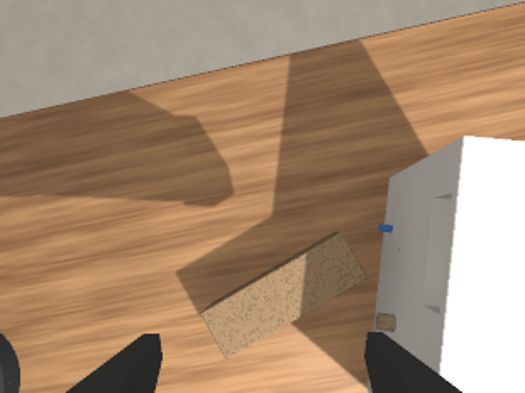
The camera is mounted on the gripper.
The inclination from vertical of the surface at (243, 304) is 90°.
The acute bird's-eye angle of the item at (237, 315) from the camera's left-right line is 30°.
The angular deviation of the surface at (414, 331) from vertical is 0°.
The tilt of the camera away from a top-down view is 7°.
